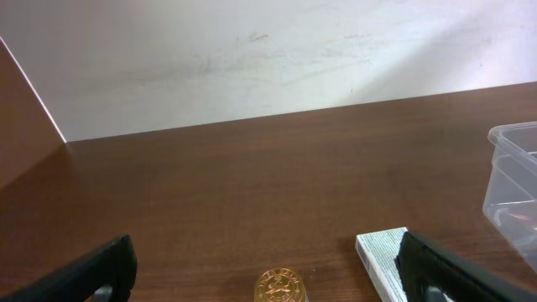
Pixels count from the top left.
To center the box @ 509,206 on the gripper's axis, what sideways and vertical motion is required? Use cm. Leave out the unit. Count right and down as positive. (22.8, 8.7)
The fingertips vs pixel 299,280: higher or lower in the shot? higher
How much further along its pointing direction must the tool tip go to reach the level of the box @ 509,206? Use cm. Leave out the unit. 13.7
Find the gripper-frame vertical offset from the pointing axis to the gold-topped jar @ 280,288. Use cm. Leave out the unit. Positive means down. 11.0
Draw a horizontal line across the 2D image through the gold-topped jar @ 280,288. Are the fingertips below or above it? above
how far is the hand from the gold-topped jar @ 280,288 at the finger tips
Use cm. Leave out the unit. 13.0
